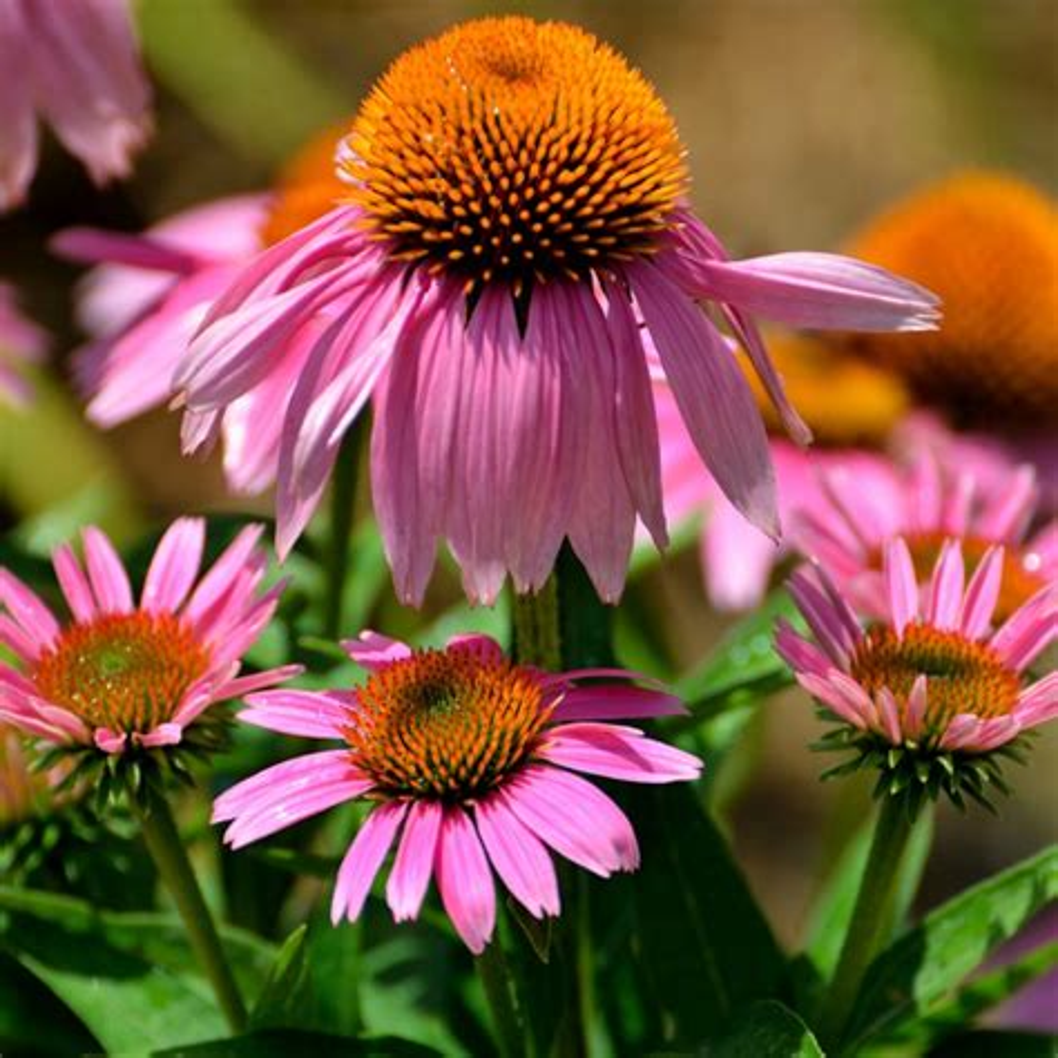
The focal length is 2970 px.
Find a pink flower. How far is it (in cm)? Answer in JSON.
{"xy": [518, 313], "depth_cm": 31.4}
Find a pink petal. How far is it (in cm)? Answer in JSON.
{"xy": [710, 396], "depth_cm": 30.7}
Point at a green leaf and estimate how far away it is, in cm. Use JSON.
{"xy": [699, 918], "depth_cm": 35.3}
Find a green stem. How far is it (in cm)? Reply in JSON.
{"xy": [867, 916], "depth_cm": 32.1}
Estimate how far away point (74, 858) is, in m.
0.363
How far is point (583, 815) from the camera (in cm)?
28.7
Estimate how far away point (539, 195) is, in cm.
31.2
